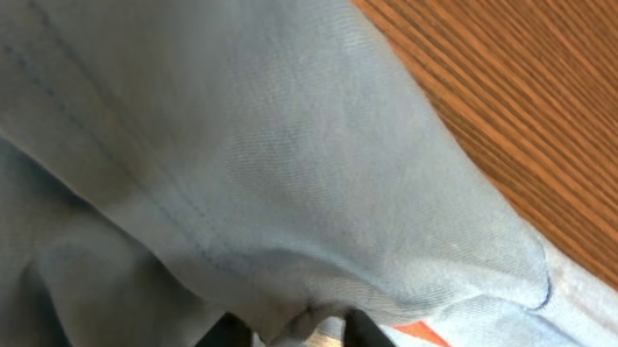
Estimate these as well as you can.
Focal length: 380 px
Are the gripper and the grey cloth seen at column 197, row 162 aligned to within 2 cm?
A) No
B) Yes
A
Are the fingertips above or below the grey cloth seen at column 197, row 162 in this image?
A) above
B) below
B
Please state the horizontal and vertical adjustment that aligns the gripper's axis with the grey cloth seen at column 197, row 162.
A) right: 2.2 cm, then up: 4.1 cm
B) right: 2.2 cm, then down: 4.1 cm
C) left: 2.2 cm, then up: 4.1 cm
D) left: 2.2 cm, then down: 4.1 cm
C
